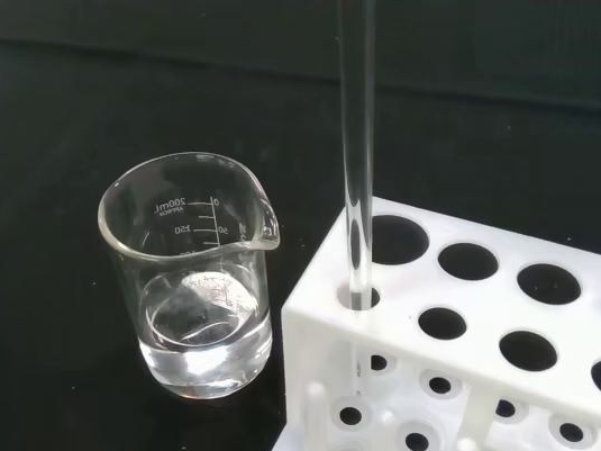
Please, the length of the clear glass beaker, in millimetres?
113 mm

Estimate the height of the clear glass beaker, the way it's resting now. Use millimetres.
99 mm

